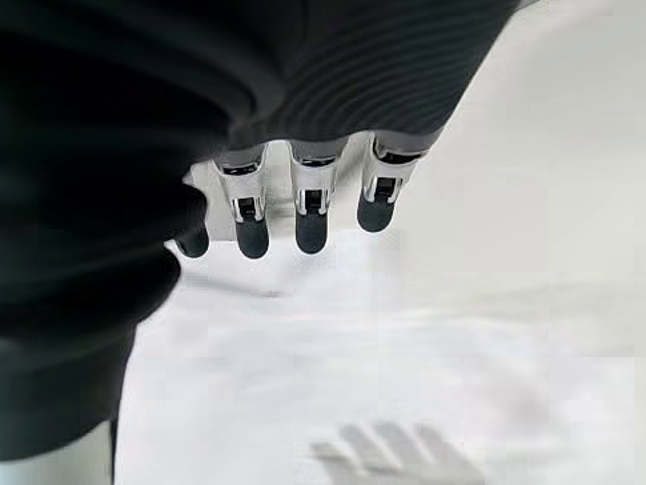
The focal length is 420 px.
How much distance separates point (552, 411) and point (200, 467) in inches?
8.38

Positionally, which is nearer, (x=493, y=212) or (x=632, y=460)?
(x=632, y=460)

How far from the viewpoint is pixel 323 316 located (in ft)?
1.080

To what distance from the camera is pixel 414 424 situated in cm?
24.1

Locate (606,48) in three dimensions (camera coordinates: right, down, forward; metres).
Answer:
(0.269, -0.184, 0.451)

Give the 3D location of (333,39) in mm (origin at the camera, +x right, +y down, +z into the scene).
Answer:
(1, -32, 71)

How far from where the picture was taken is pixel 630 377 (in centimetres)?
22.3

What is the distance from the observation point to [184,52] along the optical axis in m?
0.051

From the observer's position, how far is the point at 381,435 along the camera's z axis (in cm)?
24.3

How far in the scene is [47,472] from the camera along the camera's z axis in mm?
59

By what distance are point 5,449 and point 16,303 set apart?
0.025 metres

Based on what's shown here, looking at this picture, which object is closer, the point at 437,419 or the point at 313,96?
the point at 313,96

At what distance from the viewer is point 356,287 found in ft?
1.113

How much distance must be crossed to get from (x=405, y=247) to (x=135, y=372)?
0.264m

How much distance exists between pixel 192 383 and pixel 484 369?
0.710 ft

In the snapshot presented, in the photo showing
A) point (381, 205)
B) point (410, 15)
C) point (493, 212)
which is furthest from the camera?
point (493, 212)

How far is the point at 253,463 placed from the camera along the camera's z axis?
0.256 m

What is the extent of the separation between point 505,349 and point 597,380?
1.74 inches

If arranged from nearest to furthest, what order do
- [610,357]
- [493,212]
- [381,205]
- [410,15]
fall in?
[410,15] < [381,205] < [610,357] < [493,212]

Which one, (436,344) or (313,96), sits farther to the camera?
(436,344)

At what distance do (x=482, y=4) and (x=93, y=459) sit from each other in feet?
0.317

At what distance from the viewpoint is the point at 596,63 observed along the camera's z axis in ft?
1.437

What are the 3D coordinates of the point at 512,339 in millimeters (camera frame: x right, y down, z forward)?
(110, 57, 259)
